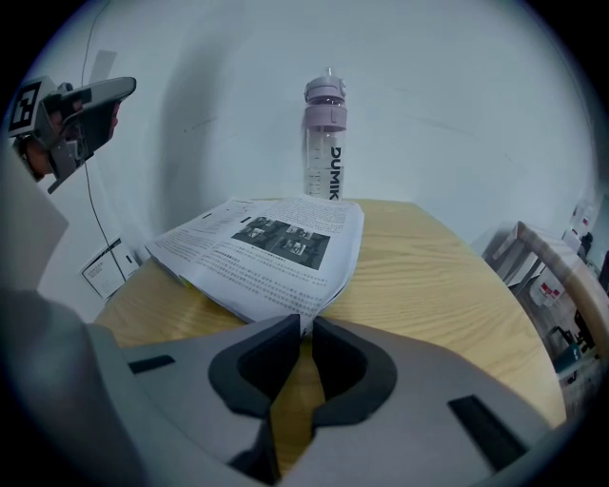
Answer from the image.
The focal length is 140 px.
Prompt: Depth-wise, the surface at (x=216, y=222) or the surface at (x=407, y=216): which comes first?
Response: The surface at (x=216, y=222).

Prompt: Identify whichever of the surface at (x=206, y=284) and the surface at (x=183, y=163) lies farther from the camera.
Response: The surface at (x=183, y=163).

Prompt: Looking at this photo, is the surface at (x=223, y=336) farther from the camera than the surface at (x=395, y=177)?
Response: No.

Prompt: Find the real distance, not the image one, between the surface at (x=223, y=336) and the surface at (x=407, y=216). A rough figure will do.
Response: 390 millimetres.

Prompt: what is distance between the surface at (x=211, y=163) and the surface at (x=216, y=222)
A rough figure will do.
Response: 267 millimetres.

Prompt: In the actual world, the surface at (x=395, y=177) is how far from the surface at (x=206, y=284)? A rough figure will do.
Response: 483 millimetres.

Prompt: distance from camera to the surface at (x=211, y=163)? A rough figure will do.
Response: 364 millimetres.

